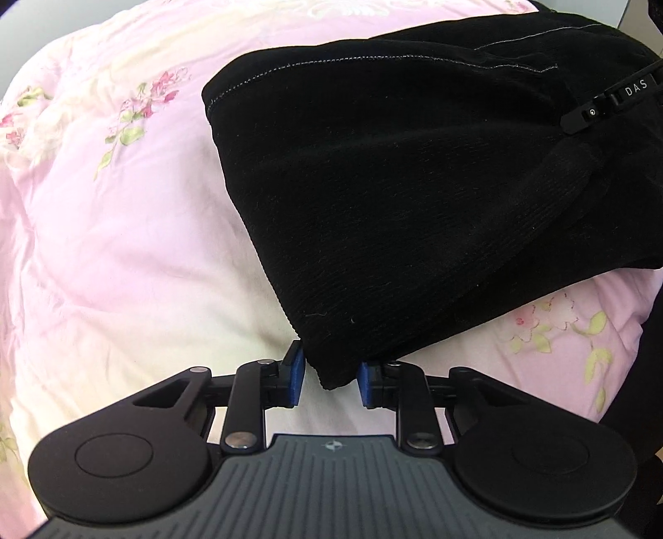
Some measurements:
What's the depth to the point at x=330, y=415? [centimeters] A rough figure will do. 15
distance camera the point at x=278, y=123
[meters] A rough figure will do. 0.17
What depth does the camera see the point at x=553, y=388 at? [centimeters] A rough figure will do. 15
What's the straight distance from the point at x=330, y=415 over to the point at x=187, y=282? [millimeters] 121
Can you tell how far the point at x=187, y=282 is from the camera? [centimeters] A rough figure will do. 18
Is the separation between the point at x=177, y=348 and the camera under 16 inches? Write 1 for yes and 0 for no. 1
